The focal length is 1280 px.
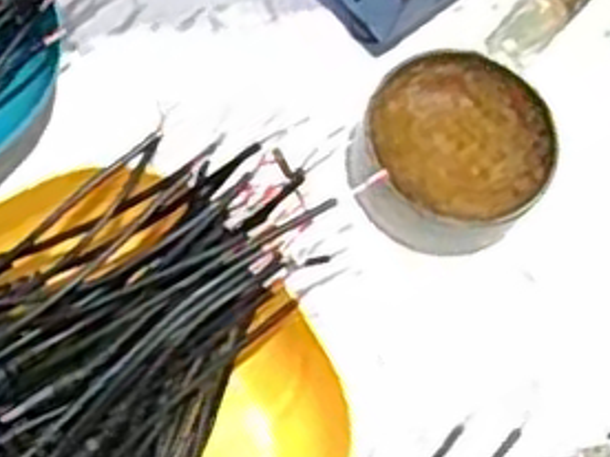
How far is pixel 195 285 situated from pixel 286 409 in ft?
0.17

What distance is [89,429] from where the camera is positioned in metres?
0.37

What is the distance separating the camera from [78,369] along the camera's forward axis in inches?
14.76

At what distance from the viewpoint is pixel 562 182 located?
17.99 inches

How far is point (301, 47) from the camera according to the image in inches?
18.26

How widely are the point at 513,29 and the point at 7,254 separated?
0.666ft

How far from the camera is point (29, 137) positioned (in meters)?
0.42

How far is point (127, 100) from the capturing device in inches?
17.51

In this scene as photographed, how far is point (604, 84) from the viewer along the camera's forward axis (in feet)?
1.55

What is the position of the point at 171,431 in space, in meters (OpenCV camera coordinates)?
(-0.040, 0.061, 0.382)

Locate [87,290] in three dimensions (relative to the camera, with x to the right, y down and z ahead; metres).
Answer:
(-0.066, 0.019, 0.382)

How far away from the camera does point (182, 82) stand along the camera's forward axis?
451mm

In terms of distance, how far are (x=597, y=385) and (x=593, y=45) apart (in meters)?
0.13

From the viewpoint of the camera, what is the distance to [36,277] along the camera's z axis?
1.272ft

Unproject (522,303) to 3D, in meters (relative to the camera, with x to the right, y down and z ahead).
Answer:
(0.072, 0.025, 0.438)
